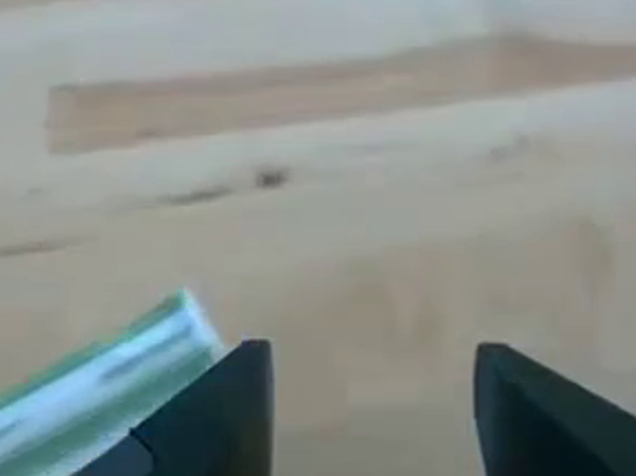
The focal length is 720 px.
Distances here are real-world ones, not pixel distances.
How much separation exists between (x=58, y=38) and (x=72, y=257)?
3.18 inches

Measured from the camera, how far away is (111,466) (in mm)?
65

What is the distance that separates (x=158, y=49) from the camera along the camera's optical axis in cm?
24.4

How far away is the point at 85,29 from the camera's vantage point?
24.7cm

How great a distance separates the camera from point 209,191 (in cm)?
22.5

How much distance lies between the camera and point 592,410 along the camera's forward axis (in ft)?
0.27

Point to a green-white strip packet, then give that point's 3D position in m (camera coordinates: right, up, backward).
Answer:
(56, 421), at (-0.073, -0.051, -0.198)

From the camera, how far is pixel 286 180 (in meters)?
0.23

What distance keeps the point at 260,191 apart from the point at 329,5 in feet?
0.24

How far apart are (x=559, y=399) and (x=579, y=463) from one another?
0.01 m

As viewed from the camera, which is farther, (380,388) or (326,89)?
(326,89)

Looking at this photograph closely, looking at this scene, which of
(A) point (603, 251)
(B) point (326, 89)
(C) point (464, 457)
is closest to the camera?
(C) point (464, 457)

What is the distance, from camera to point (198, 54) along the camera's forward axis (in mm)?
244

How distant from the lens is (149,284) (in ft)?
0.70

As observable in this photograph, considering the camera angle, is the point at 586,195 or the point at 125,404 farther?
the point at 586,195

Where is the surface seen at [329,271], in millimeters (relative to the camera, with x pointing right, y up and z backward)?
(3, -10, -216)

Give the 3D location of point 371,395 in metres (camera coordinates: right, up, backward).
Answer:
(0.015, -0.045, -0.202)

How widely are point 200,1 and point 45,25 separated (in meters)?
0.05
